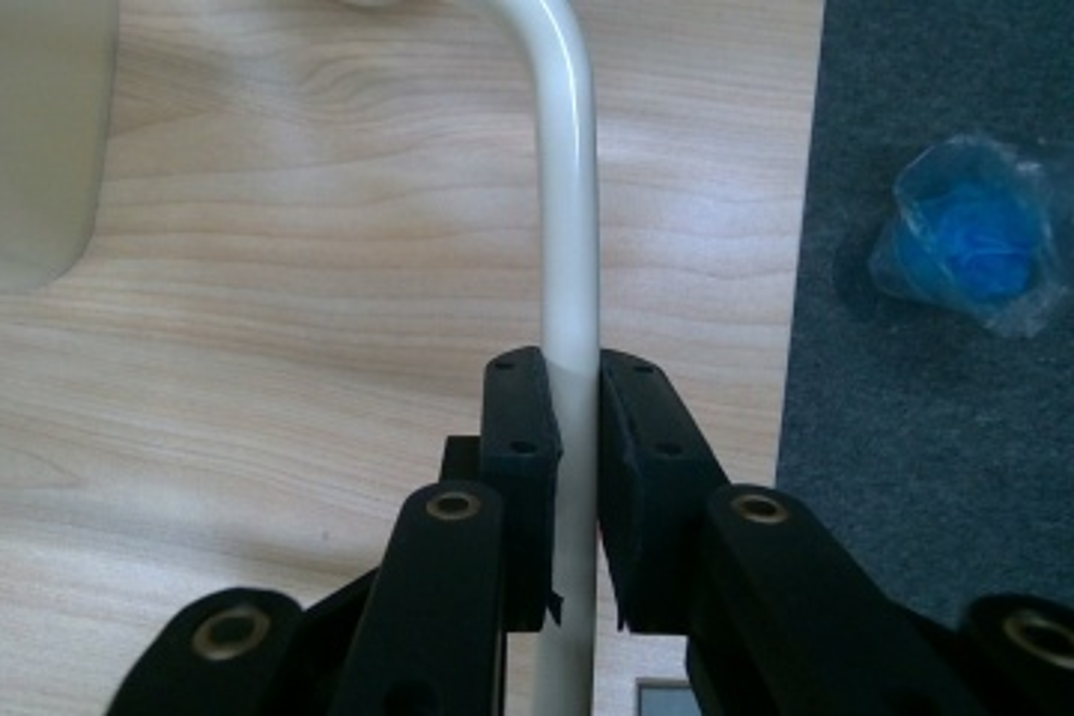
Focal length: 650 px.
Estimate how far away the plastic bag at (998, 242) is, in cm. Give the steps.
Physical size ≈ 17.4 cm
Opposite edges: (975, 315), (1030, 148)
Apparent size = sqrt((1030 - 975)^2 + (315 - 148)^2) = 176 px
Distance = focal length * physical size / apparent size = 650 * 17.4 / 176 = 64.3 cm
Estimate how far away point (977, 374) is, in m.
0.871
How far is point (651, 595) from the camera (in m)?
0.077
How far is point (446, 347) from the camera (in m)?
0.221
